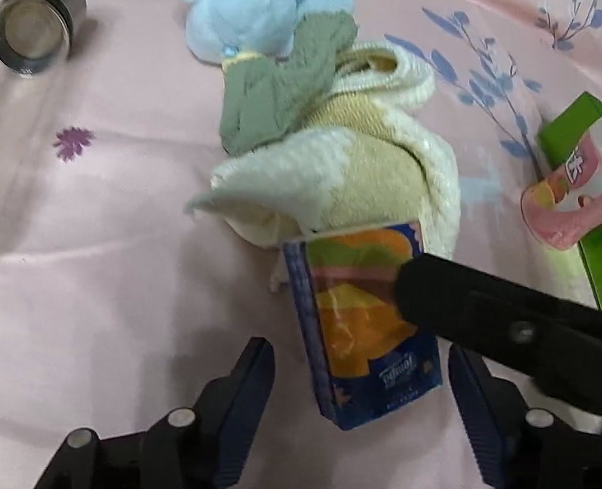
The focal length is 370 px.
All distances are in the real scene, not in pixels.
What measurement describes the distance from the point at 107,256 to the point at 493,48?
1.425ft

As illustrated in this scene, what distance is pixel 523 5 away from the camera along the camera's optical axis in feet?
1.390

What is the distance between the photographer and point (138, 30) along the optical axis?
0.215 metres

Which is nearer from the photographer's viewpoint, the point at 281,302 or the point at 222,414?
the point at 222,414

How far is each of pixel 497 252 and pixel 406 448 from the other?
0.133 meters

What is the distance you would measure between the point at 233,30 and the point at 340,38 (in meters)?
0.081

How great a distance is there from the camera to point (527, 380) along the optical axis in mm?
169

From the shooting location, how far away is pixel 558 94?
1.173 ft

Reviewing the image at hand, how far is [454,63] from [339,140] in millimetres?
240

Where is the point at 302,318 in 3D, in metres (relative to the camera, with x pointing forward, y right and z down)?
(0.128, 0.000, 0.026)

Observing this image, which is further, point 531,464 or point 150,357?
point 150,357

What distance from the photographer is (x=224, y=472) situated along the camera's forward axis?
0.229 feet

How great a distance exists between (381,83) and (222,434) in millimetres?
153

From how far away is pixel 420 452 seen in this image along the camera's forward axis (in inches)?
5.62

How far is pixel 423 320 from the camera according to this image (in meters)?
0.083

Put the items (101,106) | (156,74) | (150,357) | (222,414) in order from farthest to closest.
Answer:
(156,74) > (101,106) > (150,357) > (222,414)

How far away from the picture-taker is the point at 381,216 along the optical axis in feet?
0.493

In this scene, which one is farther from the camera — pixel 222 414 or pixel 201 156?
pixel 201 156

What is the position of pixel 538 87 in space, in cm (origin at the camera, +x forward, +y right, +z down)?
(34.0, 26.8, -18.9)

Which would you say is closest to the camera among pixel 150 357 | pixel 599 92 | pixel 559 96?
pixel 150 357

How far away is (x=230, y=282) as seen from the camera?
0.524 ft

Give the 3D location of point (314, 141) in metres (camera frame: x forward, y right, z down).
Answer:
(0.142, 0.004, -0.040)

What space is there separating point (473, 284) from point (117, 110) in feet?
0.653
